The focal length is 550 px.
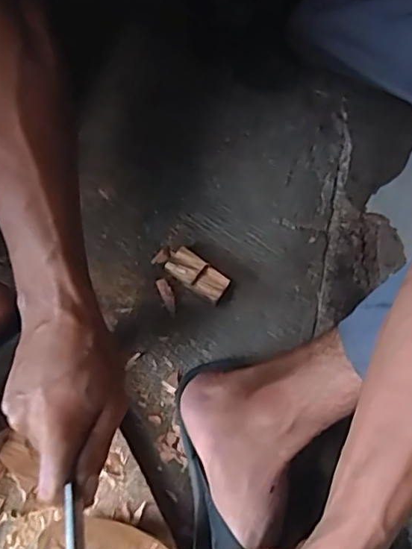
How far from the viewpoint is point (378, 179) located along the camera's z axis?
0.597m

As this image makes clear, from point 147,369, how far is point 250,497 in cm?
16.9

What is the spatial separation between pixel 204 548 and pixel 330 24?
1.526ft

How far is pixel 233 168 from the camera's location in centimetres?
60.7

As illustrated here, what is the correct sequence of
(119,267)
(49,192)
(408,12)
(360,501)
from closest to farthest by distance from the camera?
(360,501), (49,192), (408,12), (119,267)

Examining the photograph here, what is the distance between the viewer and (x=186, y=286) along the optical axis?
0.560 m

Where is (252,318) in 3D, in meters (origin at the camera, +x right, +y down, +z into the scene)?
(0.047, 0.045, 0.558)

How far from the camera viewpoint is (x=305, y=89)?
62.6 cm

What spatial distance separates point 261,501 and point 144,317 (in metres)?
0.216

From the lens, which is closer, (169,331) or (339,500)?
(339,500)

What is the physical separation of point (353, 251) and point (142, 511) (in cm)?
33.4

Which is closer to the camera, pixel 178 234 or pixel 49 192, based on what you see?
pixel 49 192

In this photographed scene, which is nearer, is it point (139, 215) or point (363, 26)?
point (363, 26)

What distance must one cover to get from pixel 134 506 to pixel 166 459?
54mm

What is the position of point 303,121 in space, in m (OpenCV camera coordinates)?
(0.108, -0.168, 0.620)

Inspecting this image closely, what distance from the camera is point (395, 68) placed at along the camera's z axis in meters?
0.455

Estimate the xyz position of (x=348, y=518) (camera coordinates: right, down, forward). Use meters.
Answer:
(0.085, 0.145, 0.321)

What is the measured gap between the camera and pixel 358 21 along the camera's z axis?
1.549 feet

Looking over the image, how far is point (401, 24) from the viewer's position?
44.1 cm

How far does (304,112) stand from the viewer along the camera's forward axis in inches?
24.46

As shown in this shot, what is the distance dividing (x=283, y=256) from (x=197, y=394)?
0.180m

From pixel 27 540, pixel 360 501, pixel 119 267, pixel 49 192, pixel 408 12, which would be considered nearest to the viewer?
pixel 360 501

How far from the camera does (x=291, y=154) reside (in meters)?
0.612
